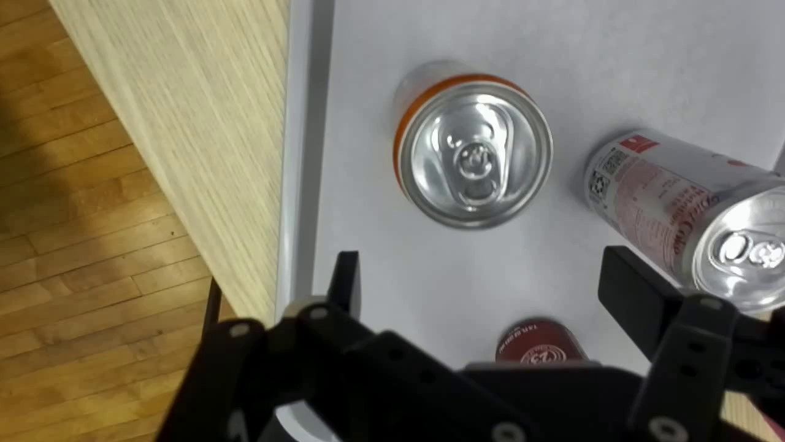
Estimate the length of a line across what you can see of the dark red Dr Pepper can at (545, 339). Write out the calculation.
Actual size ≈ 4.8 cm
Endpoints: (498, 342), (575, 338)
Size in the image = √((575 - 498)² + (342 - 338)²) = 77 px
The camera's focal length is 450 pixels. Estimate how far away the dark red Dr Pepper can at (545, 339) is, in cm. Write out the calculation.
Distance = focal length · actual size / size in the image = 450 · 4.8 / 77 = 28.1 cm
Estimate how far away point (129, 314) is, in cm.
115.3
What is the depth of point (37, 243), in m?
1.08
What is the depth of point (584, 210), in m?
0.28
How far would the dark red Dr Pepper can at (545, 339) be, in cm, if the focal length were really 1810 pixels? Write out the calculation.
Distance = focal length · actual size / size in the image = 1810 · 4.8 / 77 = 112.8 cm
